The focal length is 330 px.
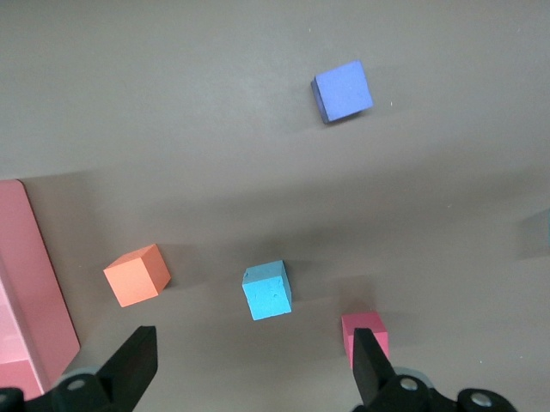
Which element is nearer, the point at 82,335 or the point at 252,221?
the point at 252,221

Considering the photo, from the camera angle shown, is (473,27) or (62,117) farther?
(62,117)

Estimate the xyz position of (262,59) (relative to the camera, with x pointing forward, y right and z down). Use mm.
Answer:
(459, -21, -208)

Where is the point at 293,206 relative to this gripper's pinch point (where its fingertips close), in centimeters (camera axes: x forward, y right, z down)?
(34.2, 3.4, -6.7)

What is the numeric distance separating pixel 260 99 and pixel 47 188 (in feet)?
1.151

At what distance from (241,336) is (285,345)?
0.252 ft

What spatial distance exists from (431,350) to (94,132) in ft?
2.108

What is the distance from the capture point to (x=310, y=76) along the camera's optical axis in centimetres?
46.4

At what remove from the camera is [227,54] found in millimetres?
458

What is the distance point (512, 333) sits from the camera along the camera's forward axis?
21.82 inches

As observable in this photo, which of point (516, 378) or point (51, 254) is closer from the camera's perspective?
point (51, 254)

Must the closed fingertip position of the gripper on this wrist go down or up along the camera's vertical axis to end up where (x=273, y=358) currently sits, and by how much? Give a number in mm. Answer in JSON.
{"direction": "down", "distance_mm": 192}

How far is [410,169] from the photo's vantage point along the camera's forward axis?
492 millimetres

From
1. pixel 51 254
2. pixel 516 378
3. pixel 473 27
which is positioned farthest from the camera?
pixel 516 378

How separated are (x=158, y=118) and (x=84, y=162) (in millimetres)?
132

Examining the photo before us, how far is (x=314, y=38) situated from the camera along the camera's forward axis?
452 mm

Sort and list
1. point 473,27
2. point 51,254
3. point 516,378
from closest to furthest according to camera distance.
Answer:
point 473,27 < point 51,254 < point 516,378

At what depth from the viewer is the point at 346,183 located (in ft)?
1.632

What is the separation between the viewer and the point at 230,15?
0.447m

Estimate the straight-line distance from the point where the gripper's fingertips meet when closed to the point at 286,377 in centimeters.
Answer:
47.2

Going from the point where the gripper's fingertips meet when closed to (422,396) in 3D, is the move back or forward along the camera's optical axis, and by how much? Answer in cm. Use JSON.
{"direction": "back", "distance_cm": 6.6}

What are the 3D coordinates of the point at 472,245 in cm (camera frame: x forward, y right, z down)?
(51.9, 30.5, 5.7)

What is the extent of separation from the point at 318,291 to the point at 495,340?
316 mm

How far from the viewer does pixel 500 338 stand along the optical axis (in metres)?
0.557

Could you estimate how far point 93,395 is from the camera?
9.8cm

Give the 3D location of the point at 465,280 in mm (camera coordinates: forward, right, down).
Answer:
(533, 302, 114)

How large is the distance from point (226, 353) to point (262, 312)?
0.146 meters
